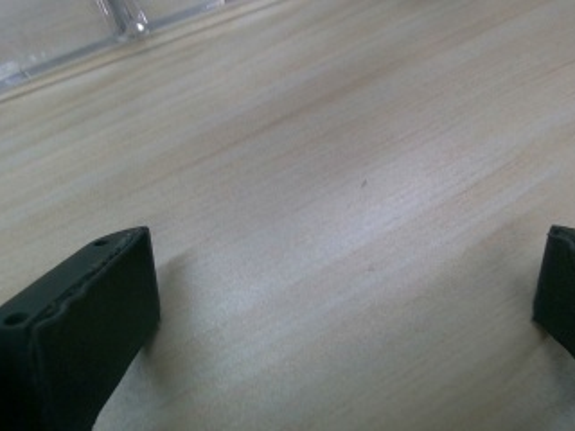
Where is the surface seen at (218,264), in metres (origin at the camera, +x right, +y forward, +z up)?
(-0.018, 0.102, -0.013)

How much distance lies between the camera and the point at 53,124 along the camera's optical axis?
0.391 feet

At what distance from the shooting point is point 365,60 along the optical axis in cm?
12.6

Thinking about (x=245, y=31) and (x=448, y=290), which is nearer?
(x=448, y=290)

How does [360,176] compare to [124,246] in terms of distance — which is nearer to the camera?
[124,246]

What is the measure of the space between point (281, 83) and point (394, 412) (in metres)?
0.10

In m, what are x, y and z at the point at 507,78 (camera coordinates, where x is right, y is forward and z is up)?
(0.071, 0.121, 0.044)

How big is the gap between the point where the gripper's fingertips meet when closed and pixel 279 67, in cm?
6.0

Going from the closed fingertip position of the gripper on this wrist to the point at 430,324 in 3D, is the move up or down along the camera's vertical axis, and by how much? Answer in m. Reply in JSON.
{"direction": "down", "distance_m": 0.019}

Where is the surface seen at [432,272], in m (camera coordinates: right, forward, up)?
(0.037, 0.098, -0.014)

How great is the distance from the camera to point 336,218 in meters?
0.10

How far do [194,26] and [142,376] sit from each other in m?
0.11

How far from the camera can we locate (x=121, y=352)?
0.239 feet

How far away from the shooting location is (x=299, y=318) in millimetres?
95

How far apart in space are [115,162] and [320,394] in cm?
8.3

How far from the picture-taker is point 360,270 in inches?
3.91

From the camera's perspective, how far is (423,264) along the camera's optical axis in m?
0.10

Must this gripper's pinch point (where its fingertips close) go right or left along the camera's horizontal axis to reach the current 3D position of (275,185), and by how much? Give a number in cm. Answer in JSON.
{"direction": "left", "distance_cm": 1.9}

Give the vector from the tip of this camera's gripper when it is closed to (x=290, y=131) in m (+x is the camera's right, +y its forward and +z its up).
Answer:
(-0.015, 0.004, 0.032)

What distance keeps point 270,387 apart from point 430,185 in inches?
2.65

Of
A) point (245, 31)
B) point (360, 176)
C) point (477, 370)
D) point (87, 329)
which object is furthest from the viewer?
point (245, 31)

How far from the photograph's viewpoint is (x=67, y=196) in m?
0.11

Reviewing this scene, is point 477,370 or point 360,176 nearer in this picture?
point 477,370

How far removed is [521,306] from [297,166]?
6.9 centimetres

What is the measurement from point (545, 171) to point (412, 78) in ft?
0.16

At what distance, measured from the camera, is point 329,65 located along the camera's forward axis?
0.413 ft

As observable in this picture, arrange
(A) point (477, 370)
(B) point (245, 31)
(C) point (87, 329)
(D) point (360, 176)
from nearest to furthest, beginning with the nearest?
(C) point (87, 329)
(A) point (477, 370)
(D) point (360, 176)
(B) point (245, 31)
